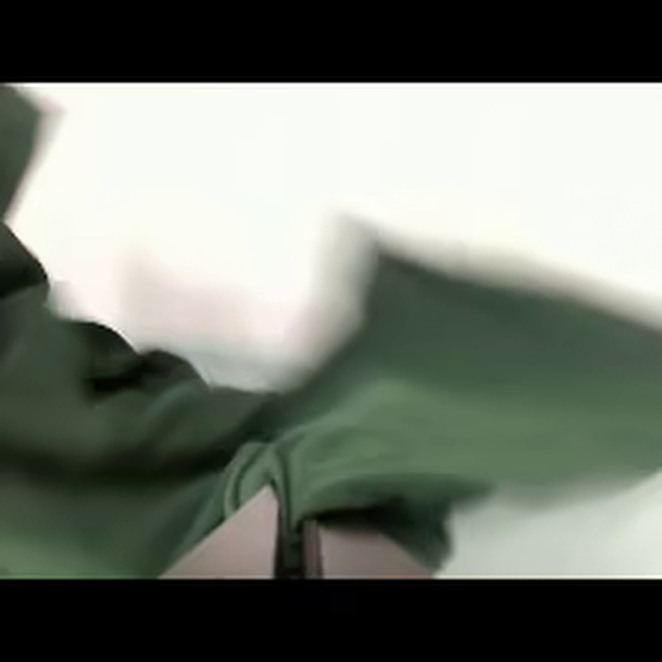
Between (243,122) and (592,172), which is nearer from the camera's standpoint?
(592,172)

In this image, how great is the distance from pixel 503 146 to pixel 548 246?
1.86 inches

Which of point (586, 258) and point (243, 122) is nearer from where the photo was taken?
point (586, 258)

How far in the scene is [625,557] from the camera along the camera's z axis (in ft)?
0.846

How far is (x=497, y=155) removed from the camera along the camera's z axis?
28.4cm

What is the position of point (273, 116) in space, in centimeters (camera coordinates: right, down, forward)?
(-0.7, -13.1, 35.3)

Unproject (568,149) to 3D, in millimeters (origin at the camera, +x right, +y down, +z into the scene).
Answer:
(110, -85, 265)

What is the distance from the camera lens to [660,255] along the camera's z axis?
247mm

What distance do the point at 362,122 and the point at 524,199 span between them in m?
0.089

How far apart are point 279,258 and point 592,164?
0.506 ft

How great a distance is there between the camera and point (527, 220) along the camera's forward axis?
0.277m

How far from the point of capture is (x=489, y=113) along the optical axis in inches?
11.32

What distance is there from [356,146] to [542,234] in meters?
0.100

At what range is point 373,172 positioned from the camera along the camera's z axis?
0.322 meters

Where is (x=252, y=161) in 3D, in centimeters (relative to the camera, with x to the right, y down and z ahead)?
(-1.9, -11.1, 36.4)

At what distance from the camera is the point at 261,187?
0.363 metres

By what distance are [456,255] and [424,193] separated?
3.4 cm

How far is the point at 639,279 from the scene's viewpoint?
9.90 inches

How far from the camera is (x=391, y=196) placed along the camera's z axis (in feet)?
1.037

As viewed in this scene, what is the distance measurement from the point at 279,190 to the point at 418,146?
3.25 inches
